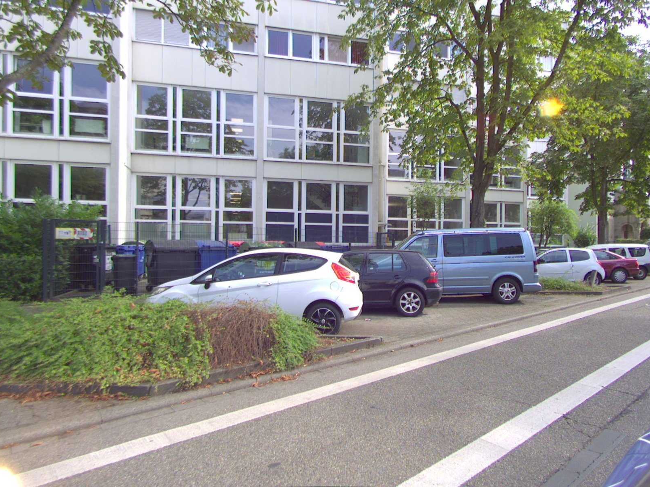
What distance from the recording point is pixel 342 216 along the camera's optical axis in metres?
19.0

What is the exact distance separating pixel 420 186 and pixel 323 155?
206 inches

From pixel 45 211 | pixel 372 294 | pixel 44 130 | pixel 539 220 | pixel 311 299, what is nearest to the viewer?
pixel 311 299

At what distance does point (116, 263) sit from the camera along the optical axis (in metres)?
10.3

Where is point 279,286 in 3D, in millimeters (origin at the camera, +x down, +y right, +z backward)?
(676, -746, -6648)

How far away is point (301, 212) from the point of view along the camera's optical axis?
1848 centimetres

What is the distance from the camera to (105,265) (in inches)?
462

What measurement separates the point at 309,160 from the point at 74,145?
9266 millimetres

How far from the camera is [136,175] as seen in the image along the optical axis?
17.2m

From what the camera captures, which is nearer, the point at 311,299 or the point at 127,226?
the point at 311,299

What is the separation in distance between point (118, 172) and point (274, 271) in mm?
11306

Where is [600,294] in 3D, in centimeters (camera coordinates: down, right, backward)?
(146, 823, -1200)

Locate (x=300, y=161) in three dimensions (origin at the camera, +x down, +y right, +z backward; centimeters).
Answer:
(-360, -113, -1840)

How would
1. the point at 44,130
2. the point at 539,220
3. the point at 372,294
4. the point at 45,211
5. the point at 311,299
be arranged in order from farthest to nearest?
the point at 539,220 > the point at 44,130 > the point at 45,211 > the point at 372,294 > the point at 311,299

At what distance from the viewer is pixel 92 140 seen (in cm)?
1493

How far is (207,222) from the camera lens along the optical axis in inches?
696

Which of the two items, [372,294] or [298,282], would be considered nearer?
[298,282]

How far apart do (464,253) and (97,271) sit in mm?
9319

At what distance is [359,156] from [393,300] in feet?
38.9

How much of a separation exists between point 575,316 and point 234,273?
7117 mm

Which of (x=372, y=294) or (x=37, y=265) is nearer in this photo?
(x=372, y=294)

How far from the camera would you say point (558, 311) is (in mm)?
9154

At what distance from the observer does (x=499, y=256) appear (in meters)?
10.5
